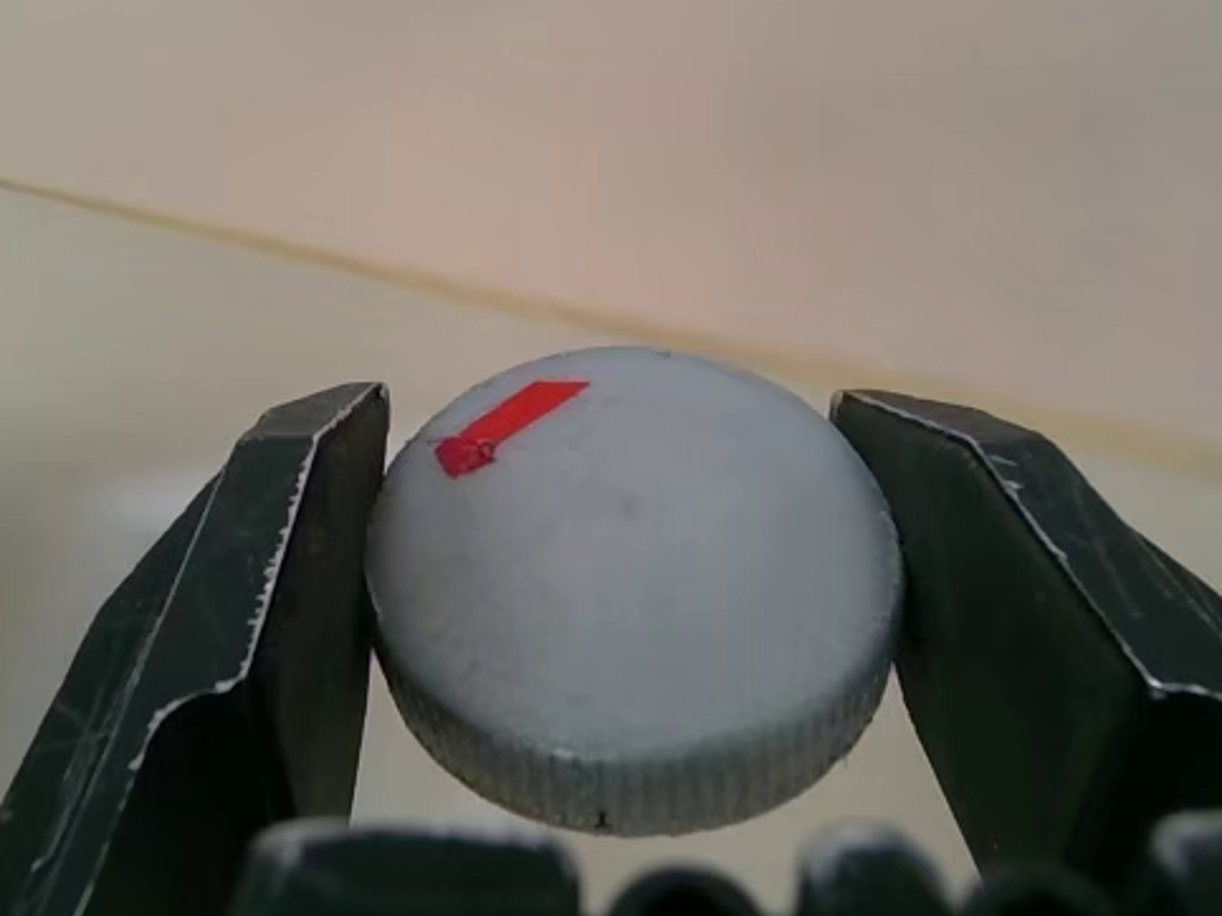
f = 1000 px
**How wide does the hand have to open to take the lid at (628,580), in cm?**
4.3 cm

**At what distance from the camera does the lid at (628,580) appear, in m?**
0.078 m

